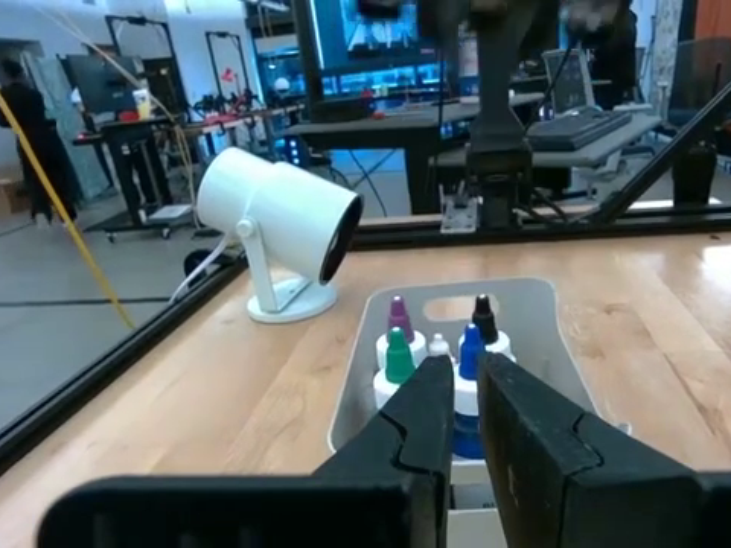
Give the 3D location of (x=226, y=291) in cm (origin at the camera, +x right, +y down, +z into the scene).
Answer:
(-18.0, 2.3, 66.5)

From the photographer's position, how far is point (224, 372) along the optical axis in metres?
0.472

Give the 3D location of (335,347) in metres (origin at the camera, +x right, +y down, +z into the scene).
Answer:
(-0.028, 0.072, 0.486)

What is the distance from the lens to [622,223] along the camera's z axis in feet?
2.200

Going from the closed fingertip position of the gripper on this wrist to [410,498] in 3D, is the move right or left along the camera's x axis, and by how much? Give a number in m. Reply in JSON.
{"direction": "left", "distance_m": 0.017}

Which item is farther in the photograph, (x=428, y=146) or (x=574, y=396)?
(x=428, y=146)

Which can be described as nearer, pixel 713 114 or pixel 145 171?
pixel 713 114

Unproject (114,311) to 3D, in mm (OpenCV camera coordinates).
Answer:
(-1352, 205, 2812)

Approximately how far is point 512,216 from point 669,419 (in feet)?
1.391

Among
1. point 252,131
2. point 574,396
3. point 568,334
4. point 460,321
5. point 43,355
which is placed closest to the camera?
point 574,396

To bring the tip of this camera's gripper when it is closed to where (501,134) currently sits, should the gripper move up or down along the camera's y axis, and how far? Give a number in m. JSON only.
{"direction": "up", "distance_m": 0.205}

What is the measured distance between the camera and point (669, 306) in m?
0.470

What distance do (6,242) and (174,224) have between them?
5.675ft

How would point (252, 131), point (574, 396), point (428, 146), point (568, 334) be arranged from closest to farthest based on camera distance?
point (574, 396), point (568, 334), point (428, 146), point (252, 131)

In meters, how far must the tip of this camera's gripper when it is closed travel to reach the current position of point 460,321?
0.284

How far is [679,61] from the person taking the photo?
3439mm

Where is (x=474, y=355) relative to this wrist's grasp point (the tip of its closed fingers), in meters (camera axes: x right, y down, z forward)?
(0.031, 0.018, 0.121)

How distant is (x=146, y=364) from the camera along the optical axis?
1.671ft

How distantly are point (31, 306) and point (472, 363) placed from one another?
3426mm

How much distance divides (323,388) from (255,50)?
188.65 inches

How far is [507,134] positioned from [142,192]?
3934mm

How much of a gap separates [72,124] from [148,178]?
0.948 metres

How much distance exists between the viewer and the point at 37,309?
299.0cm

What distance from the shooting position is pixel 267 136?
13.840ft

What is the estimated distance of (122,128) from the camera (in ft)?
11.955

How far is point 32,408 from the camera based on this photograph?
1.418 ft

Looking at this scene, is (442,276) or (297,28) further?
(297,28)
